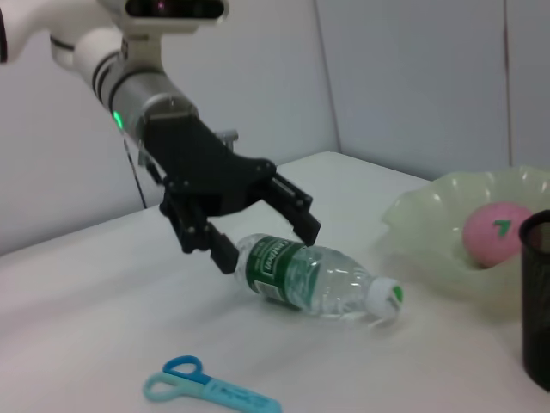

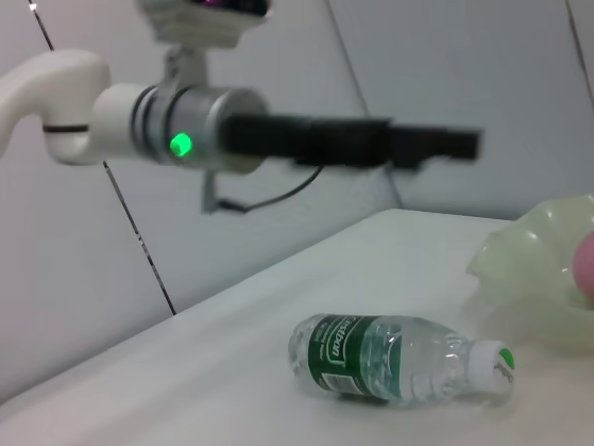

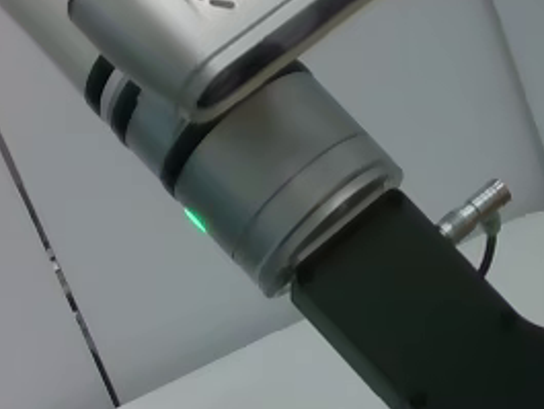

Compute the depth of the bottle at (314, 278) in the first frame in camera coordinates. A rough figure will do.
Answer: 46 centimeters
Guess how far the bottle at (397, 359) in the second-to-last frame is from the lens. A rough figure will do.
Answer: 44 centimeters
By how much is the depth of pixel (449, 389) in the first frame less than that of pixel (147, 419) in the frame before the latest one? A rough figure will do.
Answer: 23 centimeters
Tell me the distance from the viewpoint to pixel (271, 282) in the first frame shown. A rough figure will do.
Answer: 49 centimeters
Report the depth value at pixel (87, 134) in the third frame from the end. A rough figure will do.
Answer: 82 centimeters
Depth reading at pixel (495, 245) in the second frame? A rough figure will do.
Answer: 54 centimeters
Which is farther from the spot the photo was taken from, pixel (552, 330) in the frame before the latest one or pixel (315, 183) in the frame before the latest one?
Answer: pixel (315, 183) in the frame before the latest one
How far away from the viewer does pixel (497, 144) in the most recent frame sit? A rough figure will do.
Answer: 97 centimeters
